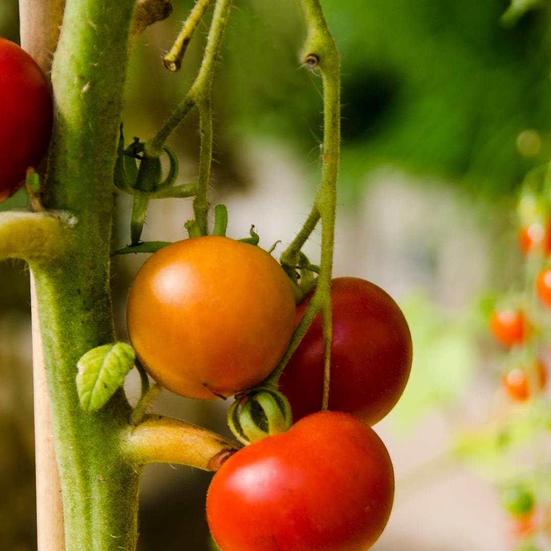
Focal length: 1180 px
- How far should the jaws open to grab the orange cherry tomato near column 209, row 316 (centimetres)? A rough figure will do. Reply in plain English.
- The orange cherry tomato near column 209, row 316: about 5 cm.
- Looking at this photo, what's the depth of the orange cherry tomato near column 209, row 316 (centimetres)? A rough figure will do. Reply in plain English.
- Depth: 33 cm.
